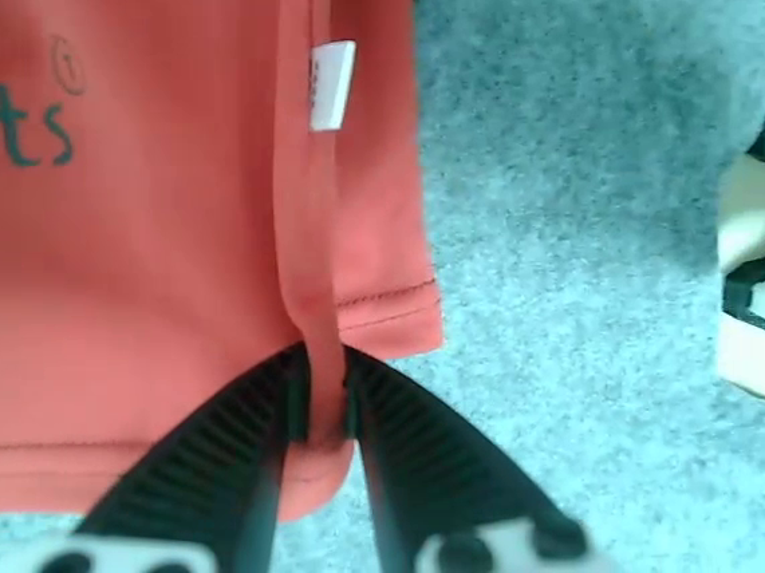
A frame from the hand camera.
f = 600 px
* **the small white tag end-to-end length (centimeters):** 1.7
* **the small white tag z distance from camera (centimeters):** 12.0
